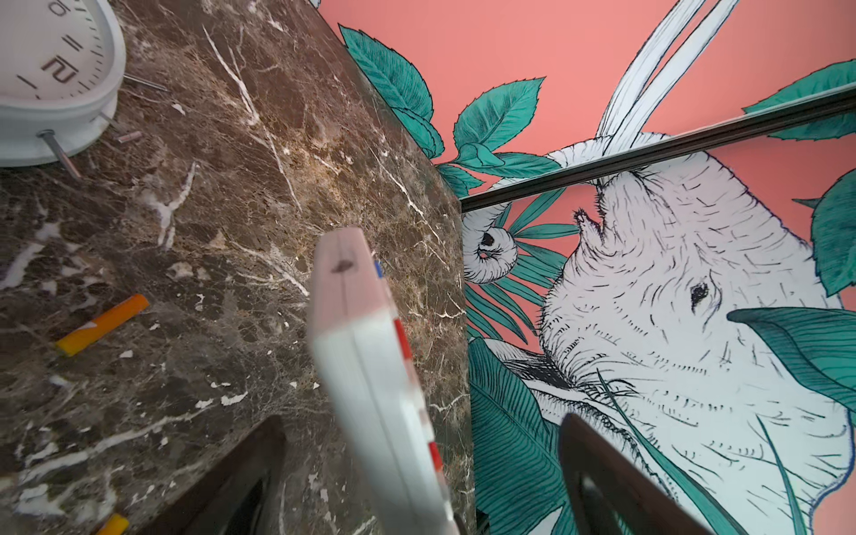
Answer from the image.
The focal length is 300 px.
[INFO] the round white clock L-R distance from jaws: left by 17.7 cm
[INFO] left or right from the fingertips to the orange battery at (x=78, y=339): left
[INFO] fingers-to-round white clock vertical offset, gripper frame: up by 10.4 cm
